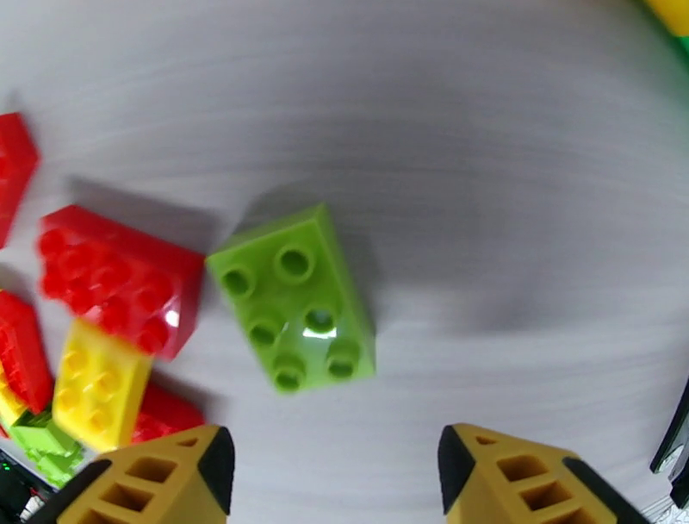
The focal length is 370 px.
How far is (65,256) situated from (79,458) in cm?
18.2

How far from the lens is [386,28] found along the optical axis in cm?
8.0

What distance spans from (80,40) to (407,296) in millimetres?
148

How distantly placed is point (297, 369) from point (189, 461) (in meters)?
0.04

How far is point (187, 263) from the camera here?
102mm

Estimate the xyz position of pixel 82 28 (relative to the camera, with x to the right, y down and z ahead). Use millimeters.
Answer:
(-94, -85, 79)

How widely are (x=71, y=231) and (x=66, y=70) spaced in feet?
0.21

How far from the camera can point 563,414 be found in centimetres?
12.7

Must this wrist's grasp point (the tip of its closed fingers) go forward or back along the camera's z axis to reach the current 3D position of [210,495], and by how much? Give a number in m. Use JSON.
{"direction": "back", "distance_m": 0.021}

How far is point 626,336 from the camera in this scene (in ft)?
0.36

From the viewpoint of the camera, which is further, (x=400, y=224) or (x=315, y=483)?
(x=315, y=483)

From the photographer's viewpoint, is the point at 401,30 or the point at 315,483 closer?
the point at 401,30

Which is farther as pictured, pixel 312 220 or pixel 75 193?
pixel 75 193

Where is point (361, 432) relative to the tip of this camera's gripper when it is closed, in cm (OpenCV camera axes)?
(0.6, 1.8, 4.5)

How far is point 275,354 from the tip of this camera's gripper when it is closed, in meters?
0.03

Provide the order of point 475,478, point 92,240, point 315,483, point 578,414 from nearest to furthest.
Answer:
1. point 475,478
2. point 92,240
3. point 578,414
4. point 315,483

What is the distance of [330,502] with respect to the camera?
0.16m

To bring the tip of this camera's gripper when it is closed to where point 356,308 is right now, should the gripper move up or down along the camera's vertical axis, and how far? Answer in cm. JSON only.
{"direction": "up", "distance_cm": 3.8}

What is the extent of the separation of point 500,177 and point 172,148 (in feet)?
0.32

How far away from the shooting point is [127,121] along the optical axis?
0.09 meters

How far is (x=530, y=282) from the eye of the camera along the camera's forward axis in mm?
104

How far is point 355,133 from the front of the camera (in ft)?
0.30

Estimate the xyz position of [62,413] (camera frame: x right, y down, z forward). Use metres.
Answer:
(-0.107, 0.057, 0.096)

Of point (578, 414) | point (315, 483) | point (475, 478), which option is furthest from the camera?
point (315, 483)

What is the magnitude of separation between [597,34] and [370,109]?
8.1 cm

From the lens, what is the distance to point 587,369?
117 mm

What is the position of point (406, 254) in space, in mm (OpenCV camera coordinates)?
(18, -3, 104)
